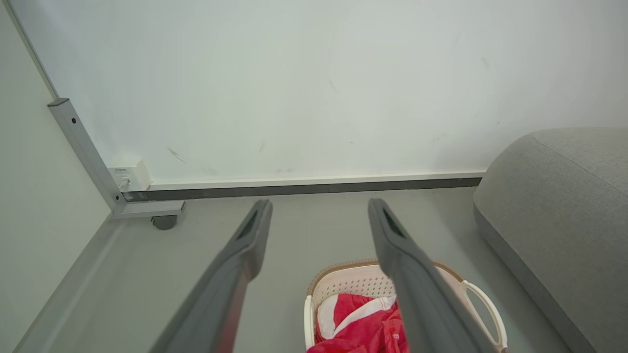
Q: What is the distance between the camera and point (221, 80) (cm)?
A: About 62.2 cm from the camera.
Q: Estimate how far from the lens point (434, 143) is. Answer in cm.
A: Somewhere near 79.6 cm.
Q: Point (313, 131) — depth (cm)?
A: It's roughly 73.3 cm from the lens.
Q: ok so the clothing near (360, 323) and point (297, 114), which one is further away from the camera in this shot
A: Point (297, 114) is further away.
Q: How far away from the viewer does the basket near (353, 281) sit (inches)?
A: 19.0 in or so.
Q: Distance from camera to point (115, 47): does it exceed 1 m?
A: Nope.
